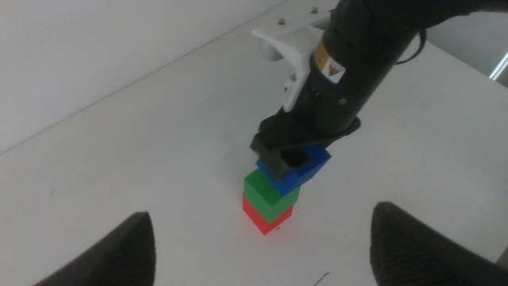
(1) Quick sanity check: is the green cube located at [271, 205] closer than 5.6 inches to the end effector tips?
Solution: no
